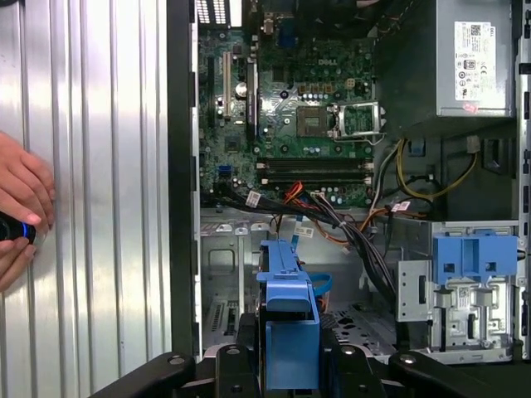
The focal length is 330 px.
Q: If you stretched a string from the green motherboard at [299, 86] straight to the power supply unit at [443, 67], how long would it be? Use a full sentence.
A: The distance separating the green motherboard at [299, 86] and the power supply unit at [443, 67] is roughly 0.186 meters.
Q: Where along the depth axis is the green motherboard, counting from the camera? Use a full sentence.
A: The estimated depth of the green motherboard from the camera is 0.454 meters.
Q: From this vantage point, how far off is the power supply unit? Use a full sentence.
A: As far as I can tell, the power supply unit is 0.323 meters from the camera.
